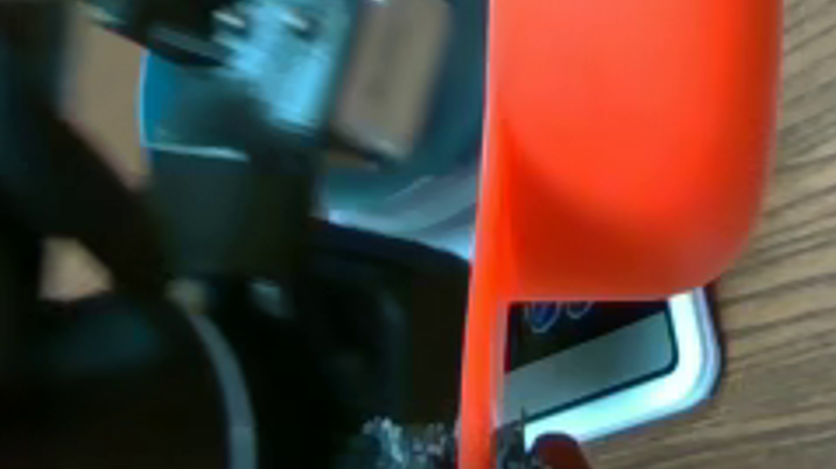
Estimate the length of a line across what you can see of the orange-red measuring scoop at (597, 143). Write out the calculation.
Real size ~ 2.5 cm
Endpoints: (486, 136), (766, 155)
Size in pixels = sqrt((766 - 486)**2 + (155 - 136)**2) = 281 px
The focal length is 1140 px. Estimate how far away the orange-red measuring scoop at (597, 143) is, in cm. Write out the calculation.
Distance from the camera = focal length * real size / size in pixels = 1140 * 2.5 / 281 = 10.1 cm
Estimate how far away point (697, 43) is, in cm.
9.5
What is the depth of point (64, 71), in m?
0.163
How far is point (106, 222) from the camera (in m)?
0.177
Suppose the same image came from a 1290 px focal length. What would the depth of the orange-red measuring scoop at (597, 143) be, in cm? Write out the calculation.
Distance from the camera = focal length * real size / size in pixels = 1290 * 2.5 / 281 = 11.5 cm
